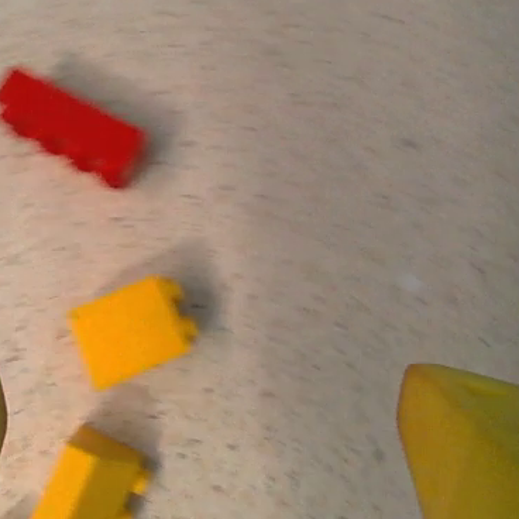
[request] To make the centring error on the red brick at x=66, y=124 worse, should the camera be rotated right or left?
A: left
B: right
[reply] B
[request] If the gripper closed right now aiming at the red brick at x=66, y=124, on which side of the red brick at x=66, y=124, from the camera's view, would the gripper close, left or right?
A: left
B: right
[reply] B
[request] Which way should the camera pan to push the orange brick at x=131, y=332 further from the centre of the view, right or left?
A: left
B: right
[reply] B
